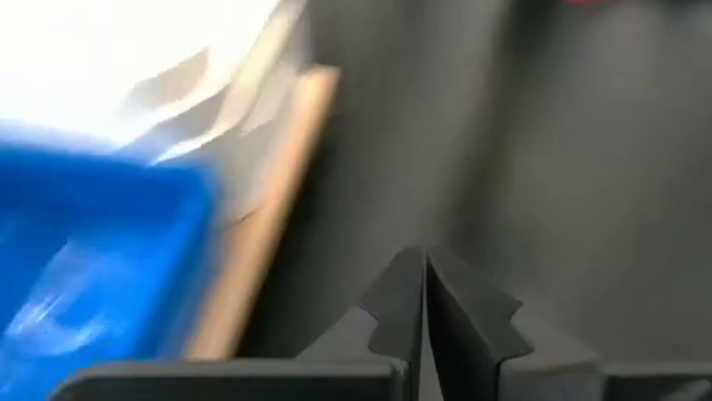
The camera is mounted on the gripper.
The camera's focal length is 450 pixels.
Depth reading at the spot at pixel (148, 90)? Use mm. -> 202 millimetres
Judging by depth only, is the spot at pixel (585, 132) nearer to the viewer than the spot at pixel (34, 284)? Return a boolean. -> False
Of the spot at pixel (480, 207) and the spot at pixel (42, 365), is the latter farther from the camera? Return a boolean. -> False
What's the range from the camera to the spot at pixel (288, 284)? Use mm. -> 306 millimetres
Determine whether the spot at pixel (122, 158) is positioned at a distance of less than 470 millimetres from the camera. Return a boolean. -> True
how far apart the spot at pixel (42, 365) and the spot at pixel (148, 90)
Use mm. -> 147 millimetres
